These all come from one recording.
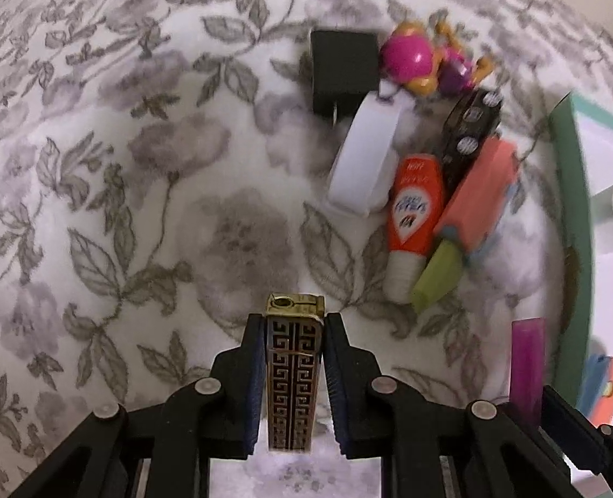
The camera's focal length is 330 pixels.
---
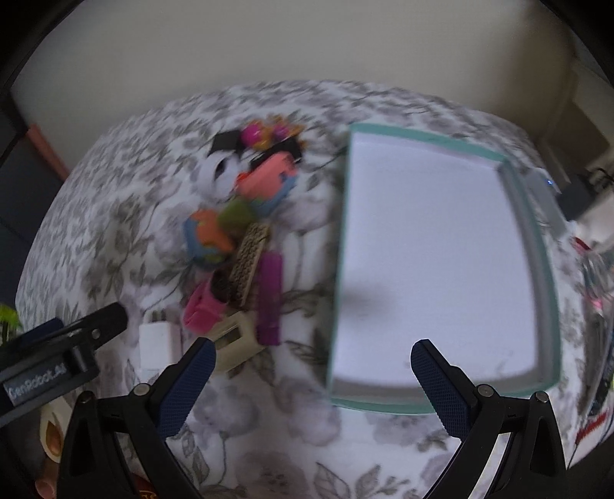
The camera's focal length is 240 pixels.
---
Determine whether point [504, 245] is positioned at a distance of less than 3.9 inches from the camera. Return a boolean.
false

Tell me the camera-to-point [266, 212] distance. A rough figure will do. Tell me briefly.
9 inches from the camera.

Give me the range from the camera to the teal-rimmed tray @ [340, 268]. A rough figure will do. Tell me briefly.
About 7 inches.

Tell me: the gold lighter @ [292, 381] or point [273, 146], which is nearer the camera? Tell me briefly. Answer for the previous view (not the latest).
That's the gold lighter @ [292, 381].

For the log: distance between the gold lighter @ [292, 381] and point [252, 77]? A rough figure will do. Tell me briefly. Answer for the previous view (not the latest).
Best guess: 7 inches.

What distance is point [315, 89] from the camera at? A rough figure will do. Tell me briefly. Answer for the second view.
About 14 inches from the camera.

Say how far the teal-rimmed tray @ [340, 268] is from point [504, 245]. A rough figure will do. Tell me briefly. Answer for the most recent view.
Around 8 inches.

